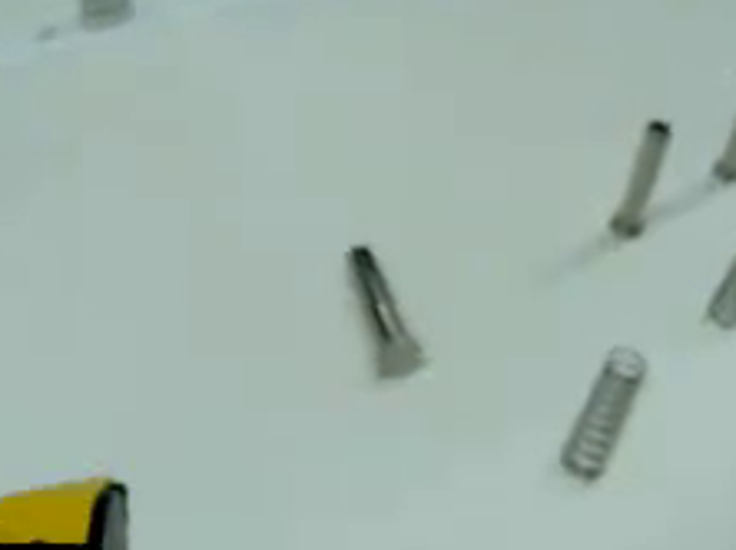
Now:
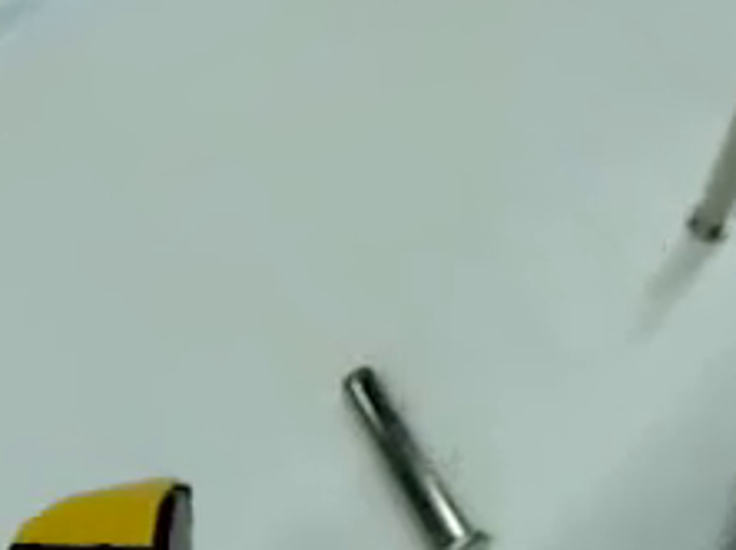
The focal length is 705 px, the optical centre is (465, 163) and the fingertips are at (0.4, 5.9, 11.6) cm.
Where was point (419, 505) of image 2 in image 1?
[379, 321]
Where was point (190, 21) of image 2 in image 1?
[290, 41]
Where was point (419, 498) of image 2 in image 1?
[380, 317]
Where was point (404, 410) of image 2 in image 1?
[384, 271]
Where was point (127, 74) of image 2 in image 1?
[239, 64]
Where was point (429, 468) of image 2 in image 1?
[393, 300]
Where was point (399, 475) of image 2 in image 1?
[371, 305]
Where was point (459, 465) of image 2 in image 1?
[412, 307]
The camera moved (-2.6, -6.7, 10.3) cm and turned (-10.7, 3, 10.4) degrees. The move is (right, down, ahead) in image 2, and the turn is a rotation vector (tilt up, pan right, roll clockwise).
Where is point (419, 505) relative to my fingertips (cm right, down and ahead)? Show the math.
In image 1: (379, 321)
Lens distortion: too large to triangulate
Estimated depth ≈ 15.9 cm
Right of the camera ≈ -1.1 cm
Down from the camera ≈ 8.4 cm
From the fingertips = (right, down, depth) - fingertips = (-1.1, 8.4, 15.9) - (0.4, 5.9, 11.6) = (-1.5, 2.5, 4.3) cm
Between the fingers? no
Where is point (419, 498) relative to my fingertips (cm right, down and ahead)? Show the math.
In image 1: (380, 317)
Lens distortion: too large to triangulate
Estimated depth ≈ 16.0 cm
Right of the camera ≈ -1.1 cm
Down from the camera ≈ 8.3 cm
From the fingertips = (right, down, depth) - fingertips = (-1.1, 8.3, 16.0) - (0.4, 5.9, 11.6) = (-1.5, 2.4, 4.4) cm
Between the fingers? no
